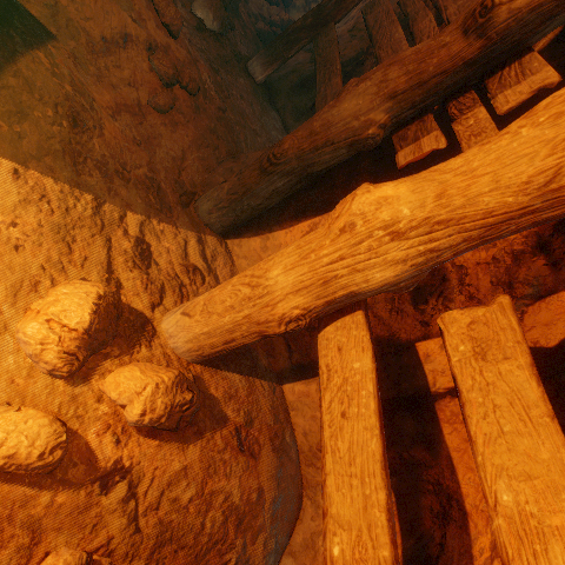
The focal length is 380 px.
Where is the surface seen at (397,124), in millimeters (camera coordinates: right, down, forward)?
(655, -889, 2223)

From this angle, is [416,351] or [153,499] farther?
[416,351]

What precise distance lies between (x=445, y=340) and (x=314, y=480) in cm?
134

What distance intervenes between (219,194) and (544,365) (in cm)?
213

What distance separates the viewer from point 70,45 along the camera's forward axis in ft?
7.89

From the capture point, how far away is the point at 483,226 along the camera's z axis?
1.30 m

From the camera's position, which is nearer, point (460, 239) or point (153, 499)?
point (460, 239)

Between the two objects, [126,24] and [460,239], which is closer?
[460,239]

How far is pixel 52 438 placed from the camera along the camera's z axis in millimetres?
1296

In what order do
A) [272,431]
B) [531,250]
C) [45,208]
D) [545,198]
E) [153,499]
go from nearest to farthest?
[545,198] < [153,499] < [45,208] < [531,250] < [272,431]

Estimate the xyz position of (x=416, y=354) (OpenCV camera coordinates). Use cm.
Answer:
(73, 40, 201)

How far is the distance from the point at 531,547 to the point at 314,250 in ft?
3.81

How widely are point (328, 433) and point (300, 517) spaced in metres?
1.10

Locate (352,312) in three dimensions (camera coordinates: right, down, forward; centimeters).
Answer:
(32, 14, 169)

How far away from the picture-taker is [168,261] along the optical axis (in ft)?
7.70

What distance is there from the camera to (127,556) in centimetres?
144

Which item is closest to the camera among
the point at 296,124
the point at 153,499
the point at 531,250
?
the point at 153,499

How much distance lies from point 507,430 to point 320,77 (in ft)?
10.7

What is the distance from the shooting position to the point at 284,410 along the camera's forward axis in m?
2.32

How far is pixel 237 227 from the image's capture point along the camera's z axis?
113 inches

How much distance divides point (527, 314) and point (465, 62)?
1.27m

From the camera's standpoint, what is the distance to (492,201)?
4.13ft

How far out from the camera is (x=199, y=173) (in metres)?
2.99
